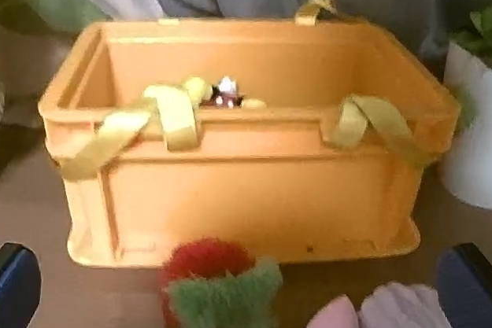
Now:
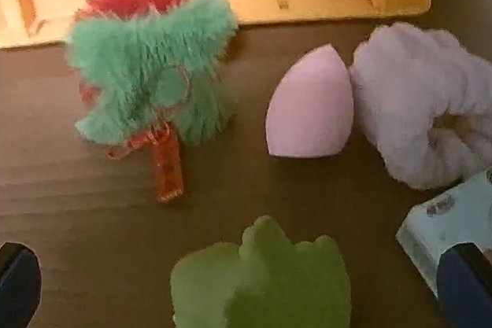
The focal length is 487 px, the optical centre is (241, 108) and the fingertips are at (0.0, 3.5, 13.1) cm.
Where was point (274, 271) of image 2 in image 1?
out of view
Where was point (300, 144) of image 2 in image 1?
out of view
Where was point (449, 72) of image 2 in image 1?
[424, 324]
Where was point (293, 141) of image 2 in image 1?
out of view
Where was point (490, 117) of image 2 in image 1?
out of view
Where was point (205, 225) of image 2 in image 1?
out of view
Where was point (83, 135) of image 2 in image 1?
out of view
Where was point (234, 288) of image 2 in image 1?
out of view
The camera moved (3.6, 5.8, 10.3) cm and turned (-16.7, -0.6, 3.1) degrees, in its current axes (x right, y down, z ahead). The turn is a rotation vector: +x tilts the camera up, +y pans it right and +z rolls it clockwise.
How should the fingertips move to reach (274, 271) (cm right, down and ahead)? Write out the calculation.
In image 1: out of view, so can't triangulate
Depth ≈ 14.2 cm
Right of the camera ≈ 1.0 cm
Down from the camera ≈ 5.0 cm
From the fingertips = (right, down, depth) - fingertips = (1.0, 5.0, 14.2) - (0.0, 3.5, 13.1) = (1.0, 1.5, 1.1) cm
Is that point where the fingertips would close? maybe
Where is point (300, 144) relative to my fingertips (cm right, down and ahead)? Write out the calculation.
In image 1: out of view, so can't triangulate
Depth ≈ 20.1 cm
Right of the camera = (x - centre x) * depth / focal length = (300 - 241) * 20.1 / 487 = 2.4 cm
Down from the camera = (y - centre y) * depth / focal length = (144 - 108) * 20.1 / 487 = 1.5 cm
From the fingertips = (right, down, depth) - fingertips = (2.4, 1.5, 20.1) - (0.0, 3.5, 13.1) = (2.4, -2.0, 7.0) cm
Is that point where the fingertips would close? no
